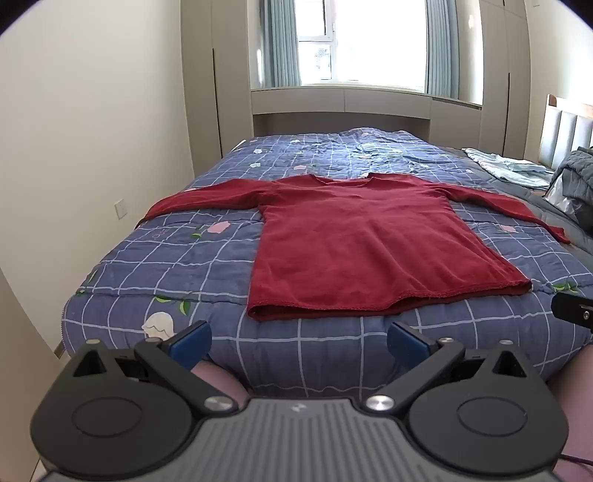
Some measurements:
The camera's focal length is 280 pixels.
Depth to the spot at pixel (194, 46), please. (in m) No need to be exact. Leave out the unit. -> 1.6
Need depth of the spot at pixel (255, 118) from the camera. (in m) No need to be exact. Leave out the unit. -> 2.0
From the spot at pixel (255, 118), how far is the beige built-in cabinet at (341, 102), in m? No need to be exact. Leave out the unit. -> 0.7
